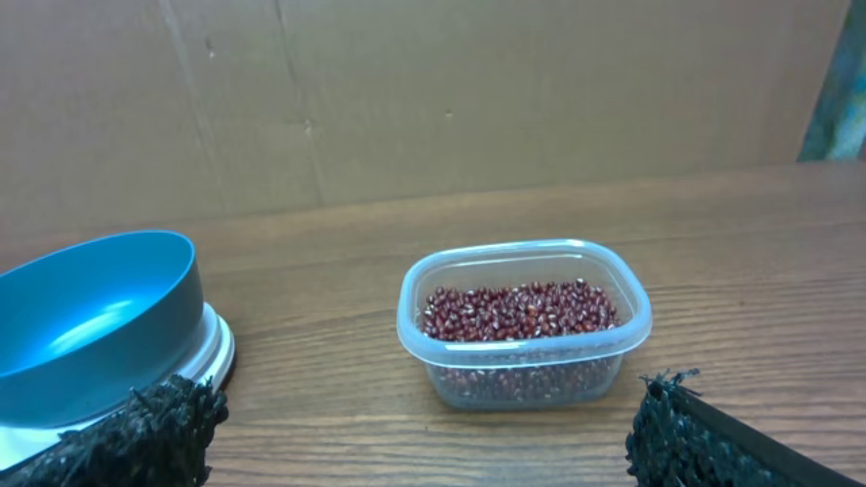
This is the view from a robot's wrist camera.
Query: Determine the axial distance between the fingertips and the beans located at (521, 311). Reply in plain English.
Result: For the fingertips to be even with the beans located at (521, 311), the arm must advance 19.5 centimetres.
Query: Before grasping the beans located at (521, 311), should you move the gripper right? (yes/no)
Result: yes
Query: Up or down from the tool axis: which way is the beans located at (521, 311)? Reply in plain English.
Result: In the tool frame, the vertical direction toward the beans located at (521, 311) is down.
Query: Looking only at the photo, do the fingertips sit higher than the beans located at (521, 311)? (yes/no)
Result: No.
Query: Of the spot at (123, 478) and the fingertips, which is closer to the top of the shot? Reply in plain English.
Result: The fingertips are closer to the top edge than the spot at (123, 478).
